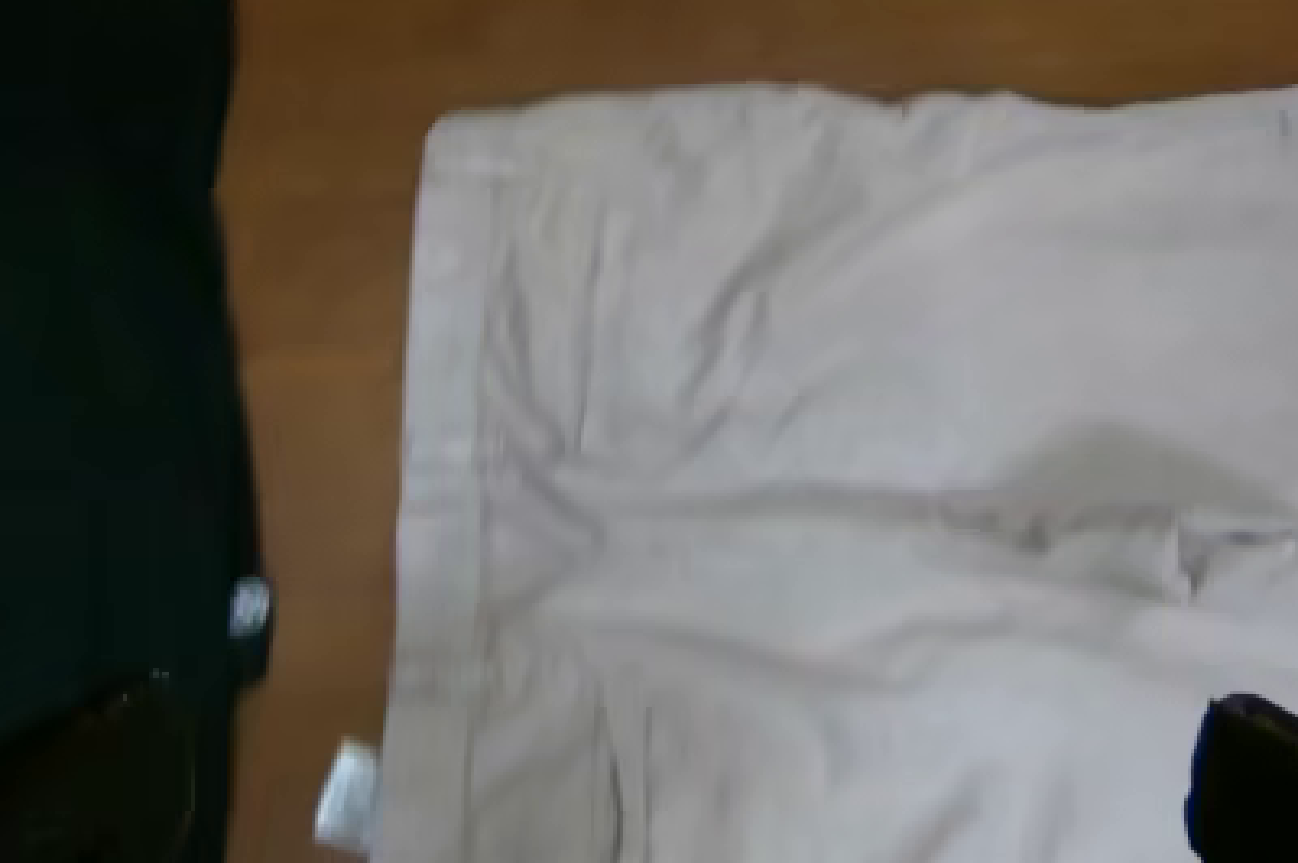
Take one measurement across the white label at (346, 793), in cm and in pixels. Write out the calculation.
Real size ~ 4.6 cm
Endpoints: (344, 847), (350, 740)
Size in pixels = sqrt((350 - 344)**2 + (847 - 740)**2) = 107 px
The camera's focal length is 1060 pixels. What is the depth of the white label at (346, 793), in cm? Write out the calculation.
Distance = focal length * real size / size in pixels = 1060 * 4.6 / 107 = 45.6 cm
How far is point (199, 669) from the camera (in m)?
0.467
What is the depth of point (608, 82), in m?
0.576
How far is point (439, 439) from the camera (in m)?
0.517
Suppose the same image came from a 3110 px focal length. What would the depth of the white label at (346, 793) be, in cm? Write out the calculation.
Distance = focal length * real size / size in pixels = 3110 * 4.6 / 107 = 133.7 cm
